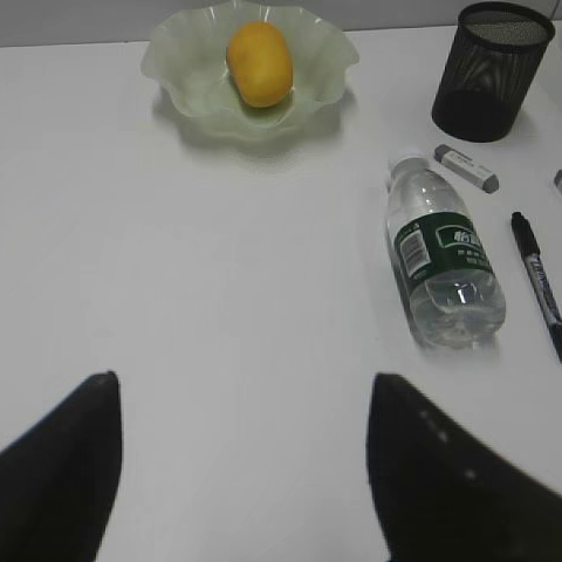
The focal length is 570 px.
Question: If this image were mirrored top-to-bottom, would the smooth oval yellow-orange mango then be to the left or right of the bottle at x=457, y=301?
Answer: left

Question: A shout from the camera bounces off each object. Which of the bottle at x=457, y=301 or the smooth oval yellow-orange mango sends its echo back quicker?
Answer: the bottle

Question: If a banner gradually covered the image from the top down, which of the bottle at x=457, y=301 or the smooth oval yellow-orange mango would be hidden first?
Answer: the smooth oval yellow-orange mango

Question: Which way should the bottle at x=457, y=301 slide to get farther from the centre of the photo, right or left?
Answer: right

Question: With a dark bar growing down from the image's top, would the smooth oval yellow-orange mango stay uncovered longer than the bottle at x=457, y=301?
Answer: no

